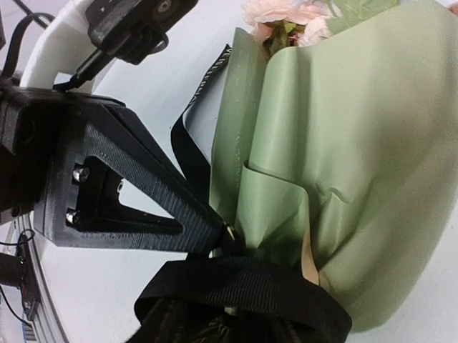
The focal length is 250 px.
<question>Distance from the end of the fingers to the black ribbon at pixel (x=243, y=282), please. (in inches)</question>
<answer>1.0</answer>
